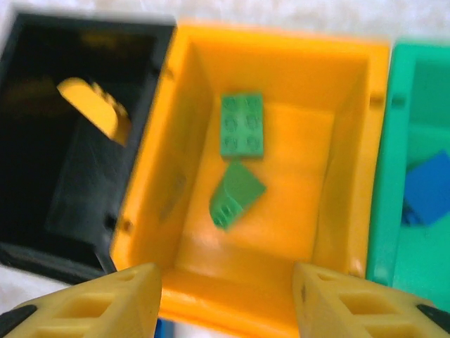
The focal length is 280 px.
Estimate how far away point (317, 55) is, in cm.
15.1
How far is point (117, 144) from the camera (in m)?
0.241
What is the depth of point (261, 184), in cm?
19.0
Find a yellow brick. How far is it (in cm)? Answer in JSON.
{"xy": [95, 108], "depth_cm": 21.4}
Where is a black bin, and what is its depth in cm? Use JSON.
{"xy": [42, 212], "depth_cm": 23.0}
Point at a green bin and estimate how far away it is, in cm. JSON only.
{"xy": [394, 177], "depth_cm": 12.8}
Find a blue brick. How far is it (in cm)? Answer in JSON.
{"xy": [428, 189], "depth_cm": 16.7}
